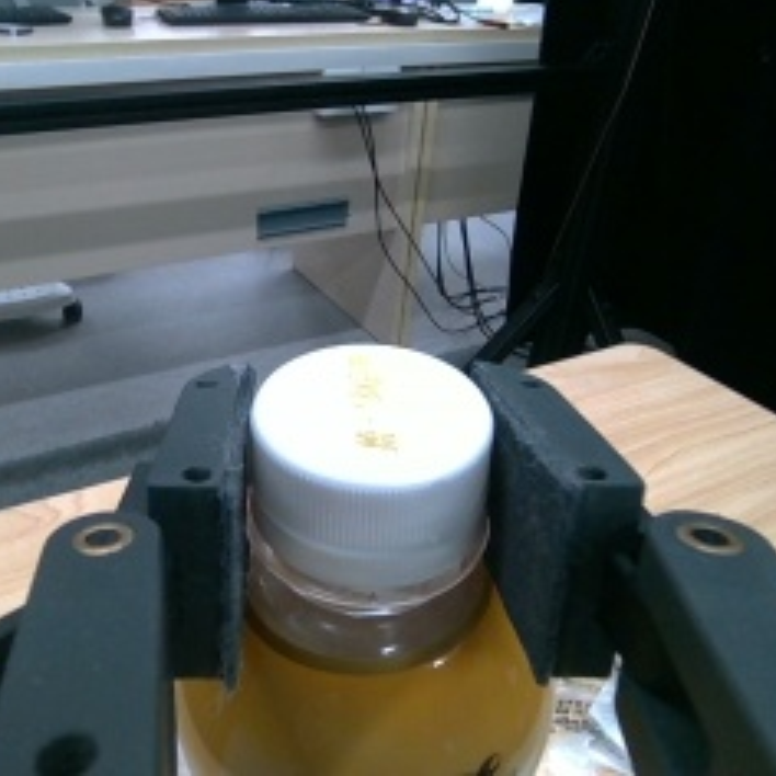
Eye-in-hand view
Q: After turning the picture upside down, would the bottle @ 386,685 end up nearer the top edge than the white cap @ 369,415?
a. no
b. yes
A: b.
Q: Starting a slow upward pan at the bottom of the picture, which would a viewer see before the other: the white cap @ 369,415 or the bottle @ 386,685?
a. the white cap
b. the bottle
A: b.
